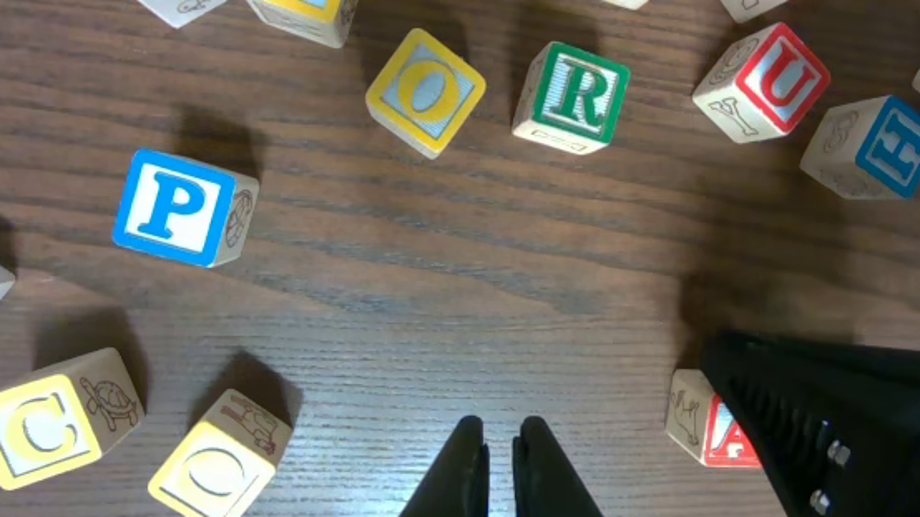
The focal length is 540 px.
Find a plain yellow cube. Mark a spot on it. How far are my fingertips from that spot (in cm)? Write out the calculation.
Where the fingertips would meet: at (491, 447), depth ~ 9.5 cm
Plain yellow cube: at (215, 474), depth ~ 17.4 cm
Ahead = object depth - fingertip depth = 17.4 - 9.5 = 7.9 cm
Right of the fingertips ~ -9.1 cm
Down from the fingertips ~ 3.7 cm
Straight-line distance = sqrt(ahead**2 + right**2 + down**2) = sqrt(7.9**2 + (-9.1)**2 + 3.7**2) = 12.6 cm
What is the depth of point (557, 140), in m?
0.20
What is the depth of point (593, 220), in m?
0.22
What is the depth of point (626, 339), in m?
0.23
